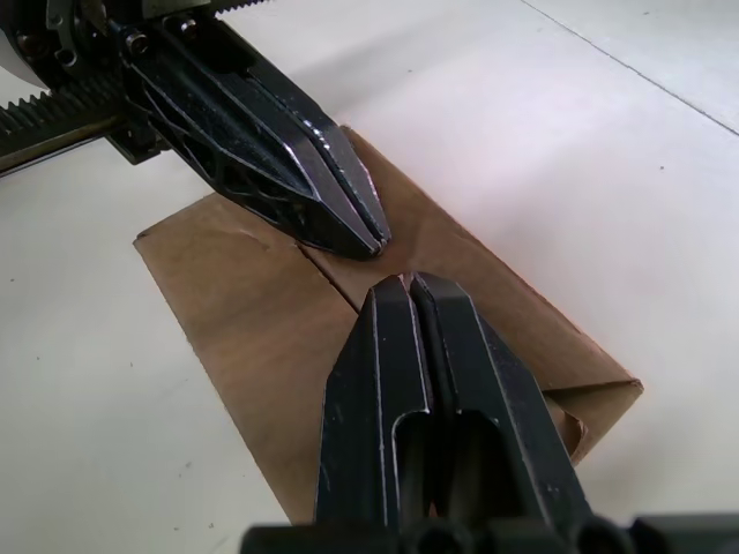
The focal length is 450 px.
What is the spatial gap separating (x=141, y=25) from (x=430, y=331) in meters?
0.094

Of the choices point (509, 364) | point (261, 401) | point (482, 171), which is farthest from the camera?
point (482, 171)

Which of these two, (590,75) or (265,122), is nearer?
(265,122)

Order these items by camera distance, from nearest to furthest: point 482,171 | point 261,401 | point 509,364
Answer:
point 509,364
point 261,401
point 482,171

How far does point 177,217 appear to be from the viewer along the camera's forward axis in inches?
4.81

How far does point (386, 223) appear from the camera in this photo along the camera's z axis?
0.106m

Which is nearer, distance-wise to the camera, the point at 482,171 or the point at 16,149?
the point at 16,149

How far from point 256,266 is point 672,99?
8.63 inches

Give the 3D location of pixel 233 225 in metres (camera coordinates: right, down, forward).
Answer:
(-0.036, -0.014, 0.119)

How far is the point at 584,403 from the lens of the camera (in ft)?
0.281

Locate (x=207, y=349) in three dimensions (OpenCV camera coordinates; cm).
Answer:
(-3.8, 1.6, 10.4)

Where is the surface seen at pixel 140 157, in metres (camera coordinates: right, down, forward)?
(-0.065, -0.034, 0.126)

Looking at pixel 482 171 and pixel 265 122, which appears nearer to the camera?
pixel 265 122

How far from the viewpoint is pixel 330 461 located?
5.7 centimetres

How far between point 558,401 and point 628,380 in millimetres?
15

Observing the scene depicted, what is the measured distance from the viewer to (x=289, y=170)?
0.098m

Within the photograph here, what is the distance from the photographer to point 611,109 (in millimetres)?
211

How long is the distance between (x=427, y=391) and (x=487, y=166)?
150 millimetres

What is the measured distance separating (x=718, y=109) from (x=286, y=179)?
22.0 cm

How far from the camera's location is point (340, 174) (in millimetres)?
102

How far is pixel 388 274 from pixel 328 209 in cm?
2.4

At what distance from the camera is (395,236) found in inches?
4.55

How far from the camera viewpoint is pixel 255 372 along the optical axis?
100mm
